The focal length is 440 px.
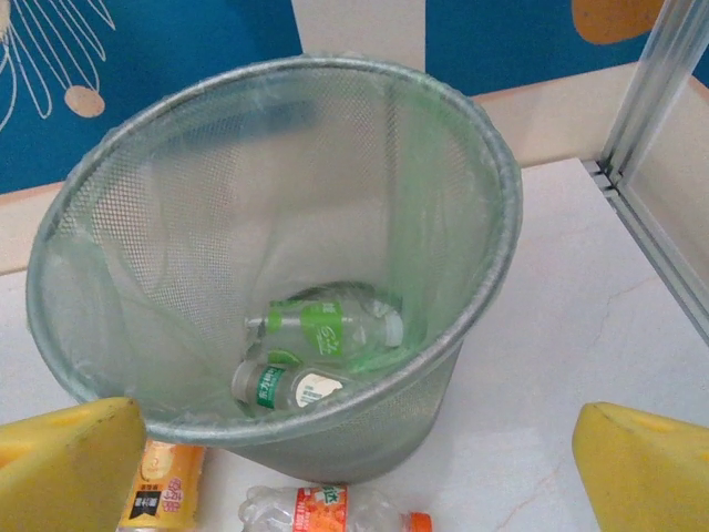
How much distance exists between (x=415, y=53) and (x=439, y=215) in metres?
0.228

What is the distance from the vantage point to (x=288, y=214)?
1.306 ft

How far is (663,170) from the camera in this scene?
0.536m

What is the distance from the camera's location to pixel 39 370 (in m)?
0.515

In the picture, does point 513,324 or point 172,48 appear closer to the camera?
point 172,48

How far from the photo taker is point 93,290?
0.819 feet

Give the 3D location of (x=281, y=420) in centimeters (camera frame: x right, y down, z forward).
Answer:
(-2.7, 5.9, 16.5)

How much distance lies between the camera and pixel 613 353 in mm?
438

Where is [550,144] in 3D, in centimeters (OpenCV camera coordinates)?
(26.5, -16.3, 58.1)

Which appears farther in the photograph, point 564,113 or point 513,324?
point 564,113

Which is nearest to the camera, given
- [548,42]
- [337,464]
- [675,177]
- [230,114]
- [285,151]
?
[337,464]

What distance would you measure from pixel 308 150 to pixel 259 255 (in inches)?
4.69

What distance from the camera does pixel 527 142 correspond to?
0.571 m

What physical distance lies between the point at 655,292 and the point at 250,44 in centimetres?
49.4

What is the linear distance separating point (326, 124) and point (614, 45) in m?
0.368

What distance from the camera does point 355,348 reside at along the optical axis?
0.434m

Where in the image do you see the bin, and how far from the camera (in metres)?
(487,288), 0.185 metres

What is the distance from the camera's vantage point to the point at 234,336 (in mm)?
429
